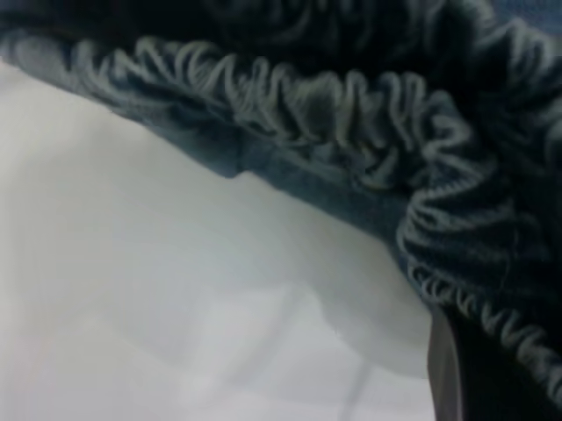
Distance from camera to the spot at (x=16, y=385): does it exceed 7 cm?
Yes.
distance from camera to the spot at (x=471, y=331)? Round it. Reply in plain English.
The camera sees the spot at (x=471, y=331) at a depth of 11 cm.
how much further back is the spot at (x=104, y=373) compared to the spot at (x=466, y=360)
Round it. Reply in plain English.
Depth-wise, the spot at (x=104, y=373) exceeds the spot at (x=466, y=360) by 9 cm.
Based on this photo, what's the distance between the spot at (x=16, y=385) and the spot at (x=471, y=331)? Round it. Reply in plain English.
The estimated distance from the spot at (x=471, y=331) to the spot at (x=16, y=385) is 15 cm.
